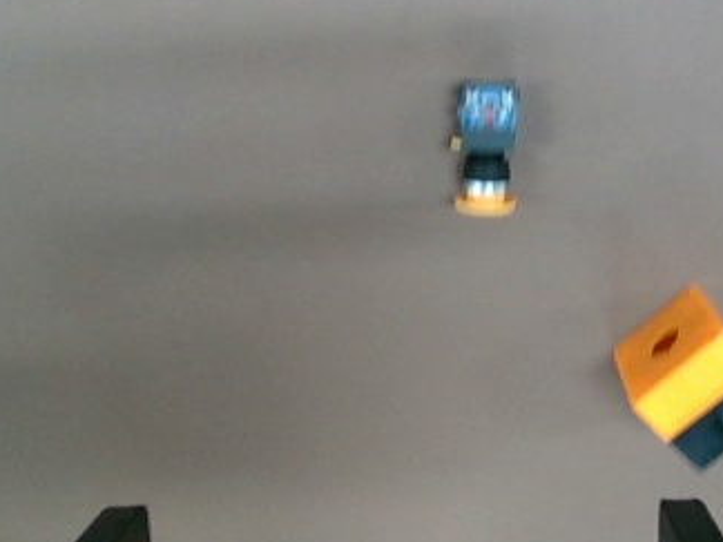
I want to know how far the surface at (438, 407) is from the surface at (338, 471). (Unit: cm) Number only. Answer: 8.8
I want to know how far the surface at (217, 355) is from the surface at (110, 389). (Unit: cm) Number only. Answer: 8.0
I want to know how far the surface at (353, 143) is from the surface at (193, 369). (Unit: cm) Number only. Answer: 19.3
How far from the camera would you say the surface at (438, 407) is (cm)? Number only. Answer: 59.7
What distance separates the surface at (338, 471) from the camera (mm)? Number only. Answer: 625
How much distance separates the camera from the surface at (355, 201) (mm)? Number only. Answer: 551
